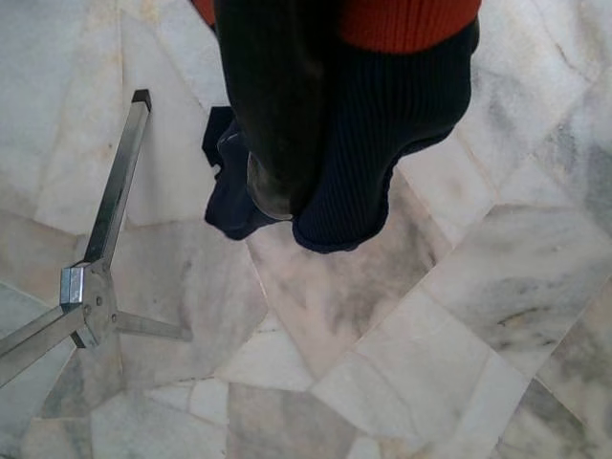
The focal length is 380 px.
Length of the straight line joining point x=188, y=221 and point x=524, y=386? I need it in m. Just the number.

0.726

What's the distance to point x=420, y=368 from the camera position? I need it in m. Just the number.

0.731

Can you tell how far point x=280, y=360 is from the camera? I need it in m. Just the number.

0.702

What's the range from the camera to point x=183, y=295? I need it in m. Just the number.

0.658

